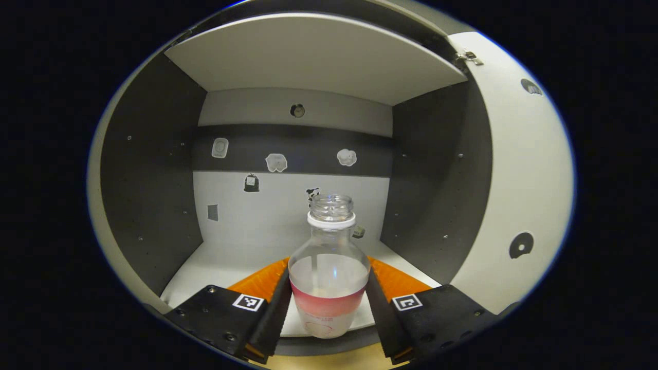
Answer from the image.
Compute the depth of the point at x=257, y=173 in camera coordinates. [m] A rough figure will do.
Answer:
0.33 meters.
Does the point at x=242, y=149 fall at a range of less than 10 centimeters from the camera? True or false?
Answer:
False.
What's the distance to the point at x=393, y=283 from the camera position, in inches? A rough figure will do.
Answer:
3 inches.
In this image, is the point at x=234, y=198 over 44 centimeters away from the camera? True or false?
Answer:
False.
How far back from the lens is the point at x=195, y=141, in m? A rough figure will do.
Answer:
0.27 meters.
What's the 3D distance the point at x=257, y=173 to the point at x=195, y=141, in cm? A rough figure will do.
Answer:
18 centimeters.
